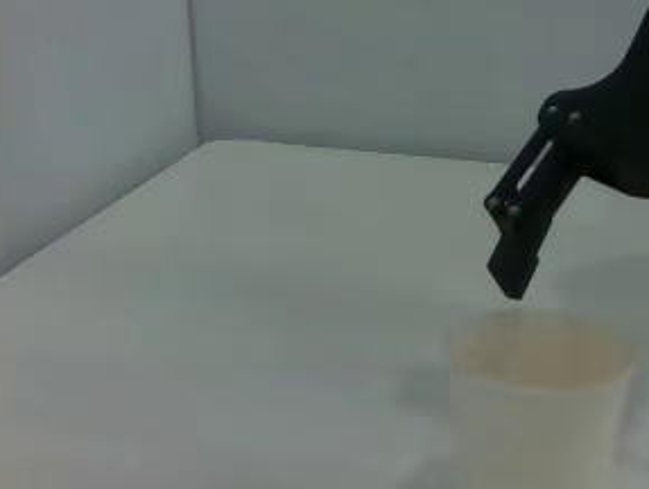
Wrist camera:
Work out how far the point at <290, 127> is from the camera's viewpoint.
A) 104.4 cm B) 207.7 cm
Answer: A) 104.4 cm
Checking: how far is the point at <197, 35> from my camera right now?
A) 1048.2 cm B) 223.9 cm C) 103.5 cm D) 484.4 cm
Answer: C) 103.5 cm
Between the point at <48, 322> and the point at <530, 184>, what's closest to the camera?
A) the point at <530, 184> B) the point at <48, 322>
Answer: A) the point at <530, 184>
Of the point at <448, 127> and the point at <288, 472>, which has the smaller depth?
A) the point at <448, 127> B) the point at <288, 472>
Answer: B) the point at <288, 472>
Kindly provide the distance between the point at <530, 184> and the point at <48, 322>.
A) 21.3 cm B) 8.9 cm C) 13.8 cm D) 32.8 cm
Answer: D) 32.8 cm
